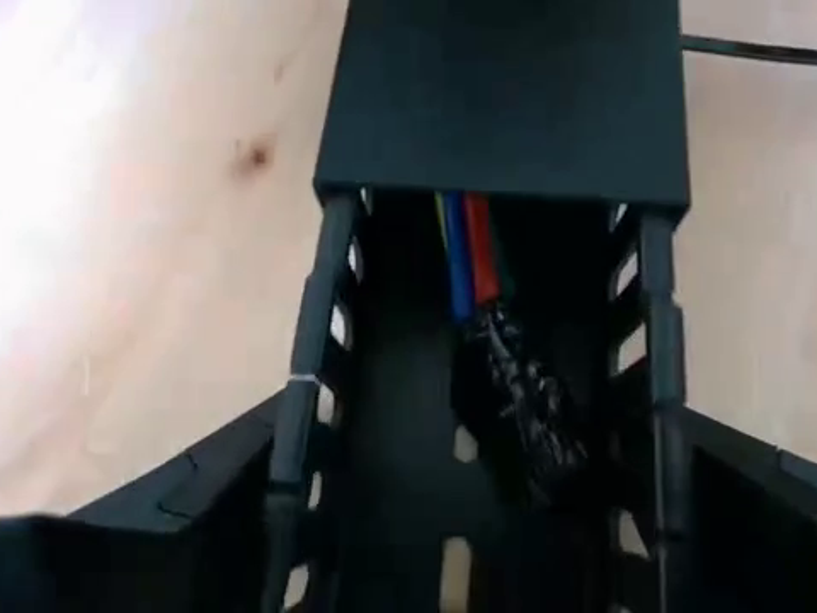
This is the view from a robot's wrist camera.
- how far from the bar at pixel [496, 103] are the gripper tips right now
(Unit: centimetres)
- About 5.7 centimetres
